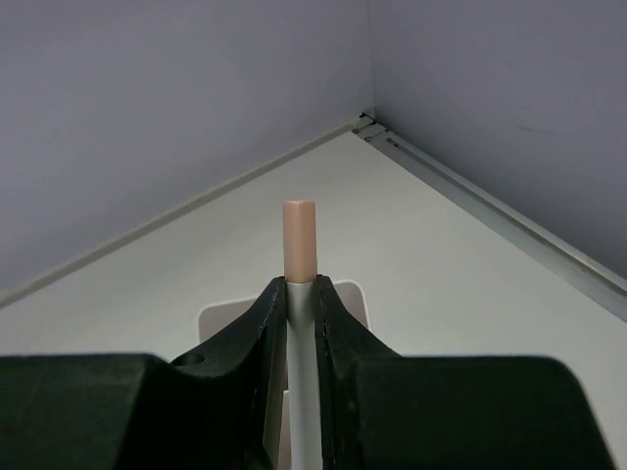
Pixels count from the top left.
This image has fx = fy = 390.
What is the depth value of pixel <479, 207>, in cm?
43.9 centimeters

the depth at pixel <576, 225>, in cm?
38.2 centimeters

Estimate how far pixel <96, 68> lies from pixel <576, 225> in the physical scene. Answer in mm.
511 millimeters

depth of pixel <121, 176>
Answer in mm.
471 millimeters

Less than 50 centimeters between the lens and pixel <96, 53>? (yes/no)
Yes

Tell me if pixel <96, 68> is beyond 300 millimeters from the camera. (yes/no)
Yes

